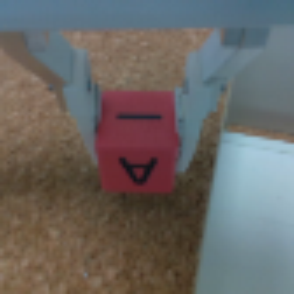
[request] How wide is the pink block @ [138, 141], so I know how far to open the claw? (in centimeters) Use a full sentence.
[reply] Width-wise, the pink block @ [138, 141] comes in at 3.7 cm.
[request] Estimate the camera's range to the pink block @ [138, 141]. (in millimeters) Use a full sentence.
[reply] The pink block @ [138, 141] has a depth from the camera of 178 mm.
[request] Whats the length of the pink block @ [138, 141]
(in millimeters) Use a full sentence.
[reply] The longest visible dimension of the pink block @ [138, 141] is 53 mm.
